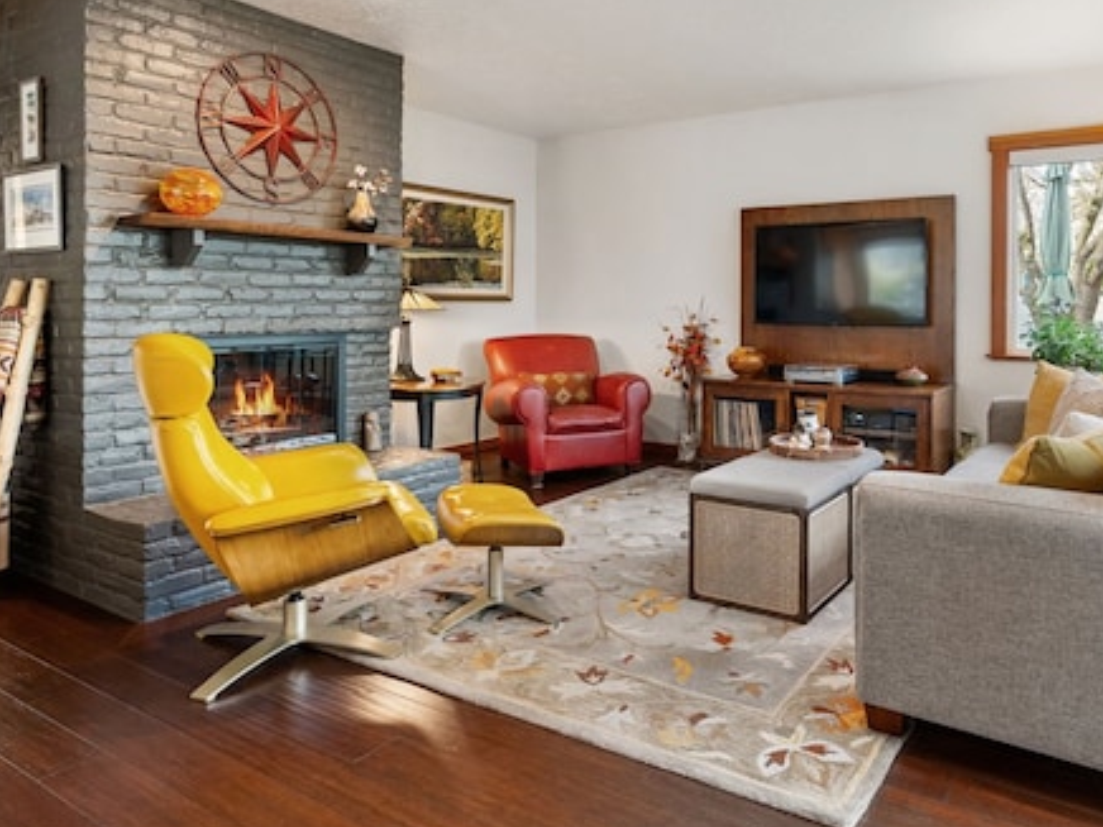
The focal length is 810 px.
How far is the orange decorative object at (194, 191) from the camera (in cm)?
325.4
